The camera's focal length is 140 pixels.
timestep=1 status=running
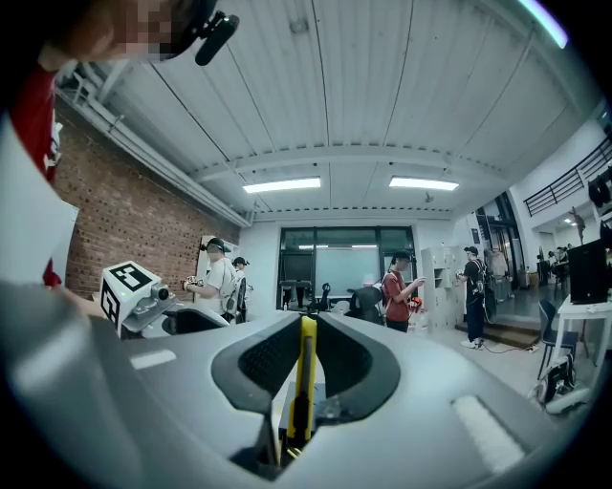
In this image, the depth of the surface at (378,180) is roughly 7 feet.
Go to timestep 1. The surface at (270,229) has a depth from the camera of 12 feet.
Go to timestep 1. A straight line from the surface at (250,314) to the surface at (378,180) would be 13 feet long.
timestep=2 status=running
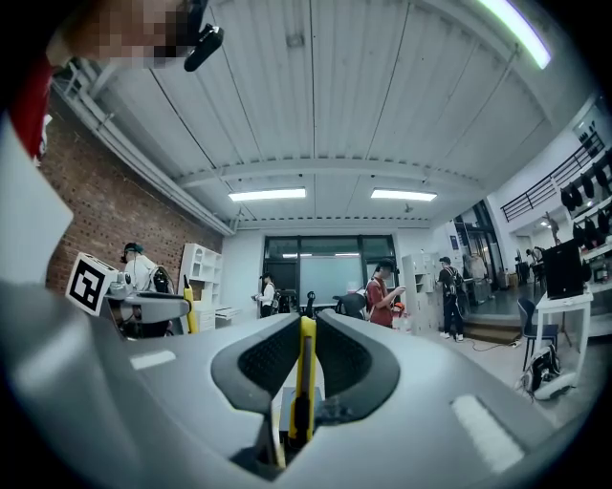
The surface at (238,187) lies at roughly 8 feet from the camera.
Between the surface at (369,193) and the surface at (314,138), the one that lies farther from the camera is the surface at (369,193).
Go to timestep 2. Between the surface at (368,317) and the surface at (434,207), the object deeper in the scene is the surface at (434,207).
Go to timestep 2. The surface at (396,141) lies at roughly 5 feet from the camera.
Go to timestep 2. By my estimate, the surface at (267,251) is 12 feet from the camera.
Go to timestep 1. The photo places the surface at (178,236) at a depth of 7 feet.
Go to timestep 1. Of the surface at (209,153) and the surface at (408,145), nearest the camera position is the surface at (408,145).
